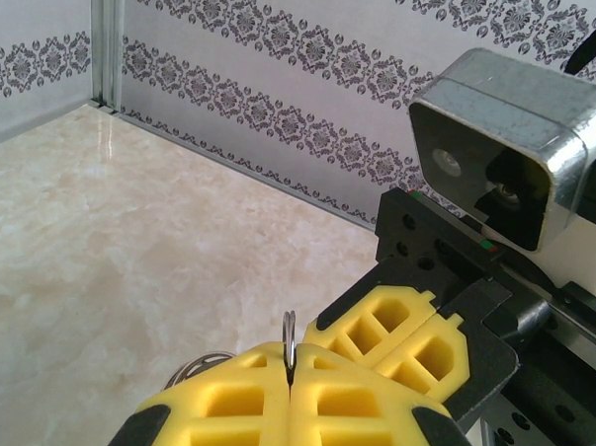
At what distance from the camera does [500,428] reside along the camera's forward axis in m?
0.150

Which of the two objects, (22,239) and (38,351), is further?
(22,239)

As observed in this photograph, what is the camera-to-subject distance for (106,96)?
2.369ft

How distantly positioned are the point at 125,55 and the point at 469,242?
0.739 meters

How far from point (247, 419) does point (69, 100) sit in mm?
764

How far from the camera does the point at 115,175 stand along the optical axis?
0.549 metres

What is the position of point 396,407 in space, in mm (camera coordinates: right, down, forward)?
(16, 30, 64)

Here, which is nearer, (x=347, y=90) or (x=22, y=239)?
(x=22, y=239)

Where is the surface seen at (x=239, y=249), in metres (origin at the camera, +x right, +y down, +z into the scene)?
(-0.077, 0.035, 0.516)

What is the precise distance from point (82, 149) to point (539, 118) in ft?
2.026

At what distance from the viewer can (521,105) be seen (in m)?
0.087

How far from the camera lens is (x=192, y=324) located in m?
0.411

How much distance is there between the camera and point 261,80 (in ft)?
2.122

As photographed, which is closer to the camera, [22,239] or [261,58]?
[22,239]

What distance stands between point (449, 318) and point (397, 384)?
0.180 ft

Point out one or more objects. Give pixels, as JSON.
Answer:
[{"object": "keyring", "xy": [290, 336]}]

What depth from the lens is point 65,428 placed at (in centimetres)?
30.4

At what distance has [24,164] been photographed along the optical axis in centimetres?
50.9
